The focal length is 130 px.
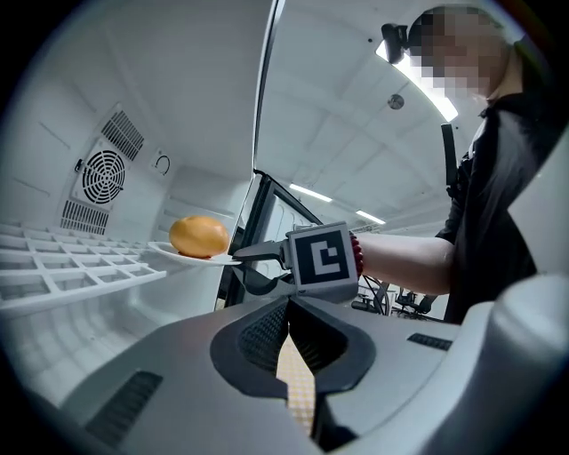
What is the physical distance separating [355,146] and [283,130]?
5.445 ft

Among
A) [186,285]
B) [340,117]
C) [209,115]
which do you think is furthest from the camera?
[340,117]

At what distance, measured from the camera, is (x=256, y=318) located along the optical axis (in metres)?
0.07

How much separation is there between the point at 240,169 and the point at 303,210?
27.6 cm

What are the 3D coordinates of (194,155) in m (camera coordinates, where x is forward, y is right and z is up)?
(0.245, -0.207, 0.167)

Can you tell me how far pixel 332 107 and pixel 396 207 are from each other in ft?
13.71

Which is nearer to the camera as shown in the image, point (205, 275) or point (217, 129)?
point (217, 129)

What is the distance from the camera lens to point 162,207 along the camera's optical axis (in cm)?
26.4

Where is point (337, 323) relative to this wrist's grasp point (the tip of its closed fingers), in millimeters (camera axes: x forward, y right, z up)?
(-46, 21, 0)

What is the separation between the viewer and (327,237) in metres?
0.12

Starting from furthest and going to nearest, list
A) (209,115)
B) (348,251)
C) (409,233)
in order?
(409,233), (209,115), (348,251)

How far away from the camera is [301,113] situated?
2.14m

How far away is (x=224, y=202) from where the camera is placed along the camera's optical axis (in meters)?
0.31

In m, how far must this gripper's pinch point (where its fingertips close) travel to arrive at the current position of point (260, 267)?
0.27

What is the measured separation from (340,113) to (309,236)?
118.40 inches

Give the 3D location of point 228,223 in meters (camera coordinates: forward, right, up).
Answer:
(0.307, -0.140, 0.013)

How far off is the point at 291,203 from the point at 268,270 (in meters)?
0.22

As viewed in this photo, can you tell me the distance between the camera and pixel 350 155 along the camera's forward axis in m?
2.84

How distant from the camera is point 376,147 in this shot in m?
2.40

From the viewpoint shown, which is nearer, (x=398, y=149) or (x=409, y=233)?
(x=398, y=149)

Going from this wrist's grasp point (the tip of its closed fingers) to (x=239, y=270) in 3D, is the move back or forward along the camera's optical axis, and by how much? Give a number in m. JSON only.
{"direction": "forward", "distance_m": 0.088}

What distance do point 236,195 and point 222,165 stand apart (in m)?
0.08

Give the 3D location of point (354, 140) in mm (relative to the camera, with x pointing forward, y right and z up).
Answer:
(2441, 1489, 1928)

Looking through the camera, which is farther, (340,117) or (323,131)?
(323,131)

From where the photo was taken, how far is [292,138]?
9.079ft

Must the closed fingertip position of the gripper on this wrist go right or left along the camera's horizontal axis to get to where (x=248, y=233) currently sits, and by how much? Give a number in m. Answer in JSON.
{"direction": "left", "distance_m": 0.100}

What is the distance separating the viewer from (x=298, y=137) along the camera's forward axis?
272.2 cm
